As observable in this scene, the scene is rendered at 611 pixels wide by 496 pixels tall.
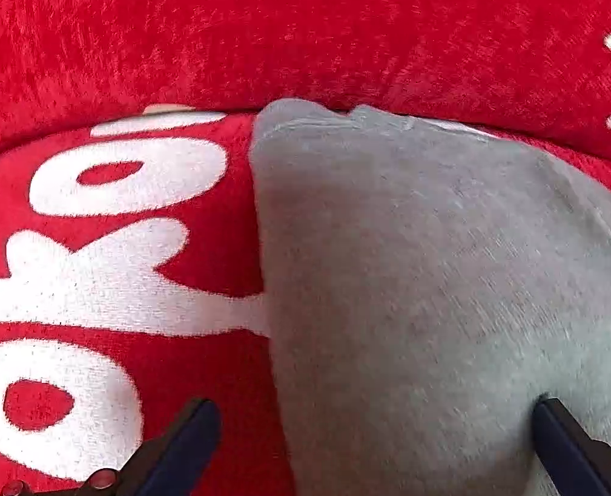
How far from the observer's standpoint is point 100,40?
0.478 ft

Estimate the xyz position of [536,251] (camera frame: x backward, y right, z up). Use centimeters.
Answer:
(-12.3, 8.8, 0.1)

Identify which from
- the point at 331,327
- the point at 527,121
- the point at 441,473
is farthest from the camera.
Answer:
the point at 527,121

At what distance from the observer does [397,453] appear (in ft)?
0.292

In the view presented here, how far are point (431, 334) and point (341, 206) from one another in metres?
0.057

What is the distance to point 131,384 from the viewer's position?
13.3 cm

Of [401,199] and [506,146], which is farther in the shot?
[506,146]

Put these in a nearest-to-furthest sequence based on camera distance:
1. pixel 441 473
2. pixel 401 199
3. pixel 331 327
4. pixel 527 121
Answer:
1. pixel 441 473
2. pixel 331 327
3. pixel 401 199
4. pixel 527 121

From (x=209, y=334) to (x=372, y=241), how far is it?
0.248 ft

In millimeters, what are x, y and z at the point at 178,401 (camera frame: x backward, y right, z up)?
(-129, -51, -57)

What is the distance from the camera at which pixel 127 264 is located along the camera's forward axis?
0.543 ft

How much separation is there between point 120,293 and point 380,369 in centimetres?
12.2

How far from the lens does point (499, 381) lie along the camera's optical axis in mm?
96

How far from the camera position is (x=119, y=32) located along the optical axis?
14.4 centimetres

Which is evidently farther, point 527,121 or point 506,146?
point 527,121

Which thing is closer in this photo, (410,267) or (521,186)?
(410,267)

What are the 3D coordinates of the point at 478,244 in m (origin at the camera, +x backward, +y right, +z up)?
(-0.124, 0.062, 0.002)

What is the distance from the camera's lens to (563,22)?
12.9cm

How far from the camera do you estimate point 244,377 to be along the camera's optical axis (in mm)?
136

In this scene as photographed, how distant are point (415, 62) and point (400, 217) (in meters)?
0.094

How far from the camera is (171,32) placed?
15.0 centimetres

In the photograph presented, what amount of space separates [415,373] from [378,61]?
0.149 meters

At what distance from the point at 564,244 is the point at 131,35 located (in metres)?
0.219
